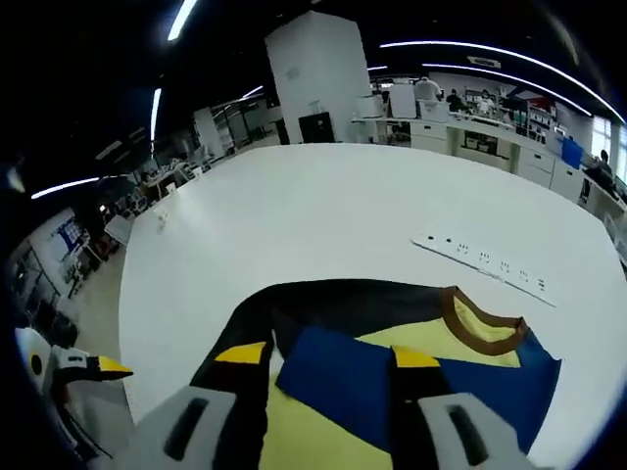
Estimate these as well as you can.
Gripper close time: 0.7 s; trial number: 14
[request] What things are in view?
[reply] A shirt, a power strip, a white table, gripper fingers, a pillar, and office desks and lights are in view.
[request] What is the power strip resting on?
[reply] The white table
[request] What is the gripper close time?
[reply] 0.7 s
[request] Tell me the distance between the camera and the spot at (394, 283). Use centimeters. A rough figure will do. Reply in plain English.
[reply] It's roughly 26 centimeters from the lens.
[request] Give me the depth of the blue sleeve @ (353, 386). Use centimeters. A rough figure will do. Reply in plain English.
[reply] It's roughly 18 centimeters from the lens.
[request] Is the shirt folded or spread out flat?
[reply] The shirt is partly folded, with a sleeve lying across its front.
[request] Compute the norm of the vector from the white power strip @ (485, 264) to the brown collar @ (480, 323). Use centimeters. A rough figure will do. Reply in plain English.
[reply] Estimated: 11 centimeters.
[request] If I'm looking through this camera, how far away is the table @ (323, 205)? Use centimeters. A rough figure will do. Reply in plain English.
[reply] Around 49 centimeters.
